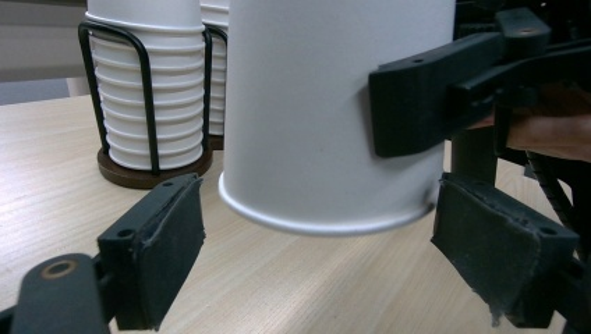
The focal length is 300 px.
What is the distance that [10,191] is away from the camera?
0.765 ft

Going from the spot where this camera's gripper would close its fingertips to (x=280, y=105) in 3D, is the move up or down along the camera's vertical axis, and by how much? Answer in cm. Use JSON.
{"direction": "up", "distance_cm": 2.5}

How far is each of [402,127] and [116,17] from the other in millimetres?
219

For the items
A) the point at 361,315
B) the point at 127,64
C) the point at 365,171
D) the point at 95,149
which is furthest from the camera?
the point at 95,149

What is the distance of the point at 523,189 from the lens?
1.147 feet

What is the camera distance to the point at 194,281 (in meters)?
0.19

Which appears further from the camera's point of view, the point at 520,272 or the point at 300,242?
the point at 300,242

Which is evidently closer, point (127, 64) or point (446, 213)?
point (446, 213)

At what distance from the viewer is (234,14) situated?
0.292ft

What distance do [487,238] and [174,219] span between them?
3.10 inches

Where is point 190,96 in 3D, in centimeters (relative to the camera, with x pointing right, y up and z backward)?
(-8.7, 5.9, -25.0)

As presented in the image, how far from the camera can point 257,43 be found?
84 millimetres

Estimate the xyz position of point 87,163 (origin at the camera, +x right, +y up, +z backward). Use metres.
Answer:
(-0.193, 0.004, -0.277)

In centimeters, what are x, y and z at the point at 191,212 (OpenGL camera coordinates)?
(-3.0, -1.3, -8.8)

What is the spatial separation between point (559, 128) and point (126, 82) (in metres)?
0.25

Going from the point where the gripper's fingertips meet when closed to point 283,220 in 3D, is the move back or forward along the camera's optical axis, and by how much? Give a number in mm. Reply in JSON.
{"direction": "back", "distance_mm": 22}

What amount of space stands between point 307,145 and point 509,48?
6.0 cm

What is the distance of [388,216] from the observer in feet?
0.30

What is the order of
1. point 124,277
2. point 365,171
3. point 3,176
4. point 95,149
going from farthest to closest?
1. point 95,149
2. point 3,176
3. point 365,171
4. point 124,277

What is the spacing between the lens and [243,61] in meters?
0.09

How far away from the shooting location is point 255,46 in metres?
0.08

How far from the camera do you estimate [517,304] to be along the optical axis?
0.220ft

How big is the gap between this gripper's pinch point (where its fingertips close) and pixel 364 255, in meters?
0.14

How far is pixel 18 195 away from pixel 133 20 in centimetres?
16.1

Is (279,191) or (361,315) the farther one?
(361,315)

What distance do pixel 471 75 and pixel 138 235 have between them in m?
0.09

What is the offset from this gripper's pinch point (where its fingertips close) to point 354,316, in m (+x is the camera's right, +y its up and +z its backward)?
(0.026, -0.083, -0.070)
